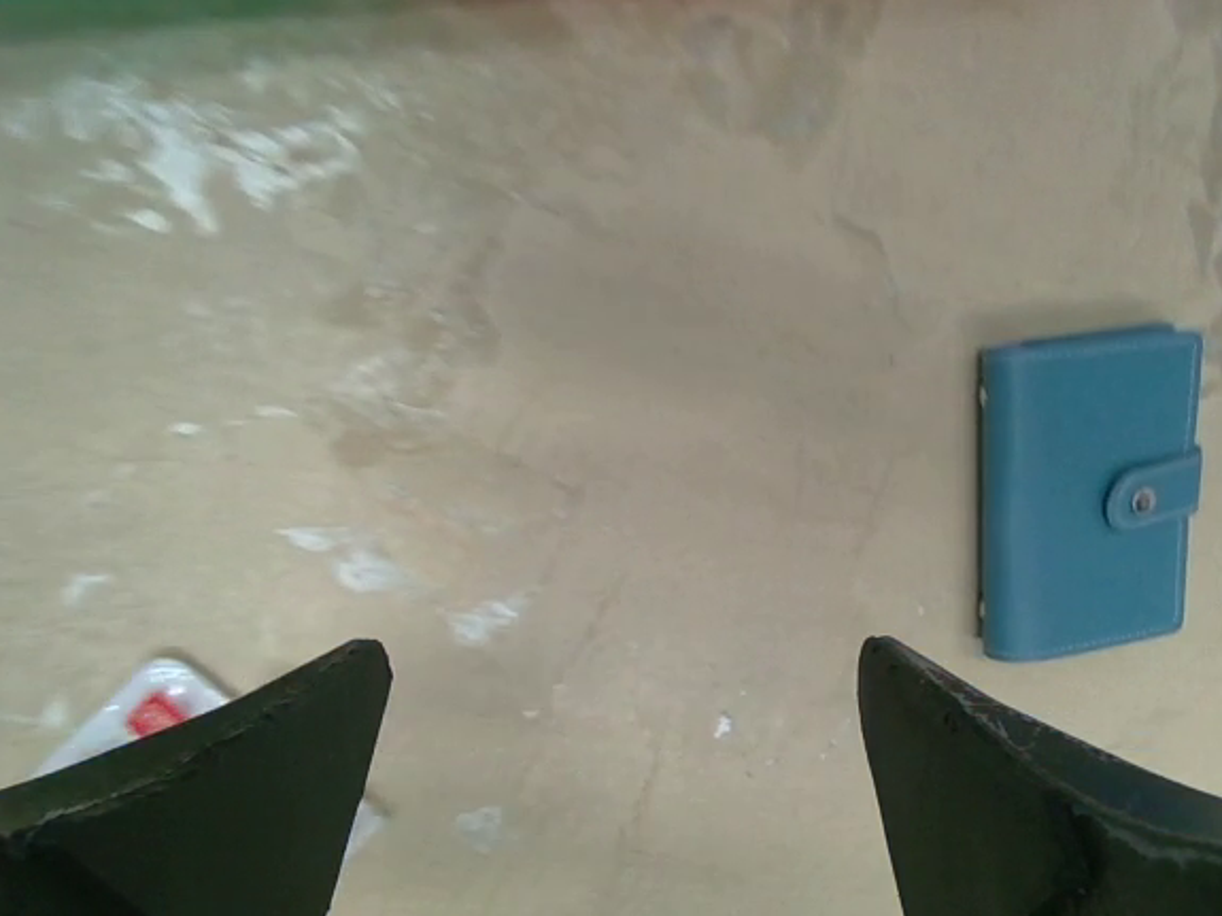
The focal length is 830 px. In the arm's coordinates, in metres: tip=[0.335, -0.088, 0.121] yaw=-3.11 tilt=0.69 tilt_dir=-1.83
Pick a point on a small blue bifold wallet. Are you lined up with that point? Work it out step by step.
Small blue bifold wallet: pixel (1091, 458)
Where the gripper would land if lowered straight down: (552, 538)
Error right in the image ≈ 0.169 m
Error up in the image ≈ 0.024 m
Image right, in the arm's axes = (cos(yaw), sin(yaw)) = (cos(-3.11), sin(-3.11)) = (-1.000, -0.032)
Image up, in the arm's axes = (-sin(yaw), cos(yaw)) = (0.032, -1.000)
Move = error right · image right + error up · image up = 0.169 · (-1.000, -0.032) + 0.024 · (0.032, -1.000) = (-0.168, -0.029) m
Target = tip + move = (0.335, -0.088) + (-0.168, -0.029) = (0.167, -0.117) m
Distance to move = √((-0.168)² + (-0.029)²) = 0.170 m
Lined up (within 0.02 m)? 0.170 ≥ 0.02, so no
